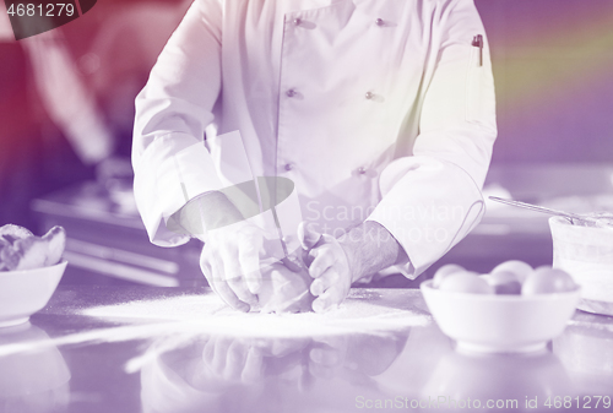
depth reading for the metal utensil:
117.2cm.
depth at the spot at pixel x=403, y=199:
140.1cm.
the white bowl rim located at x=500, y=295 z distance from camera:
91.0cm.
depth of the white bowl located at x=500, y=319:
91.0cm.
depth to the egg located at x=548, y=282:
91.9cm.
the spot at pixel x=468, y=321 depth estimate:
92.6cm.
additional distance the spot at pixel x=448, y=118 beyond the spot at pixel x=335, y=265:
41.7cm.
